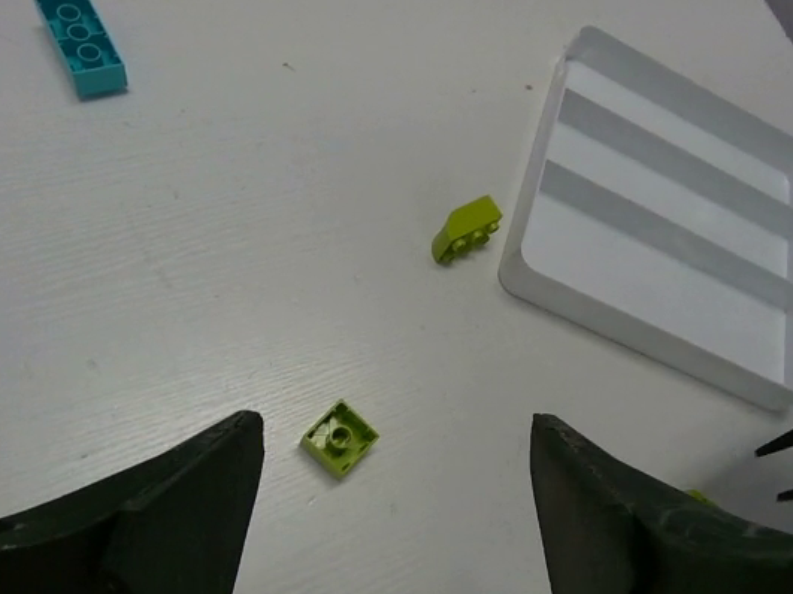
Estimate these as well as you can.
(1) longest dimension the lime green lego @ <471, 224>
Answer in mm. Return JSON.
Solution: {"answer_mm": 54}
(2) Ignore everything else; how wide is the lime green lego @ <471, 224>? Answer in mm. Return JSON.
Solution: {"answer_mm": 29}
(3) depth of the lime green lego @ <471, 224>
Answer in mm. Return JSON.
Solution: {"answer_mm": 397}
